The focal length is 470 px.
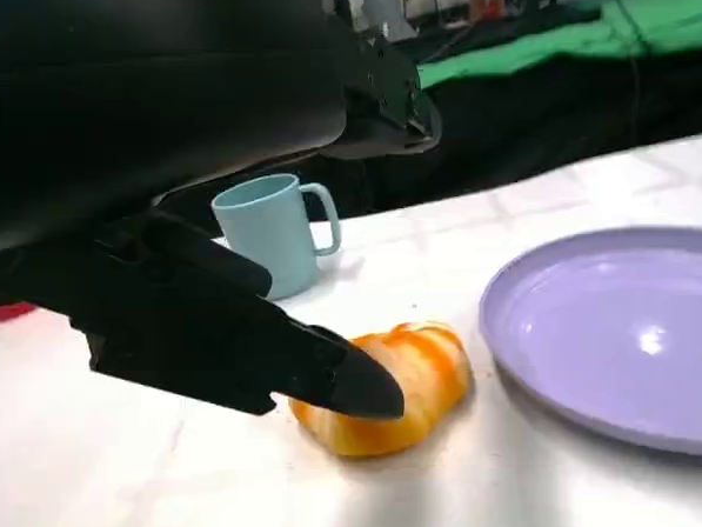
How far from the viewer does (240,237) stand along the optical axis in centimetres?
38.9

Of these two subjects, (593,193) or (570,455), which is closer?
(570,455)

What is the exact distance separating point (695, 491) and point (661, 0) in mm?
917

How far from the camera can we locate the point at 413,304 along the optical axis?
0.360 meters

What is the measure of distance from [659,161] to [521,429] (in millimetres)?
402

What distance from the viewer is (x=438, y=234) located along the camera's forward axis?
0.453 m

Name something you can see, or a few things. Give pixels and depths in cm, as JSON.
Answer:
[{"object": "plate", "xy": [629, 329], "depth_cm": 27.4}, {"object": "roll", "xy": [413, 381], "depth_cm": 23.8}, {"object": "cup", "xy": [272, 240], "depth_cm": 39.0}]

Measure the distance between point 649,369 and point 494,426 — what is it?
0.090m

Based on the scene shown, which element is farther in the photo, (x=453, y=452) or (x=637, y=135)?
(x=637, y=135)

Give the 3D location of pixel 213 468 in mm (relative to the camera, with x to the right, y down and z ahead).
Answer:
(-78, 116, 262)

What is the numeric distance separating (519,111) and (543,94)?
4.2 cm

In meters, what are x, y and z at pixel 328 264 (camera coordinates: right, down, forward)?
(-0.022, 0.000, 0.454)

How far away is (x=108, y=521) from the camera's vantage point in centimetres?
24.6

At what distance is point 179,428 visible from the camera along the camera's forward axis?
0.975 feet

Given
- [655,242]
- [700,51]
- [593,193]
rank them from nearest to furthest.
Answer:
[655,242] → [593,193] → [700,51]

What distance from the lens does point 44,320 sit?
0.492m

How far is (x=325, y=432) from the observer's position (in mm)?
240

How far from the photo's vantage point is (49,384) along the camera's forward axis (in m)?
0.379
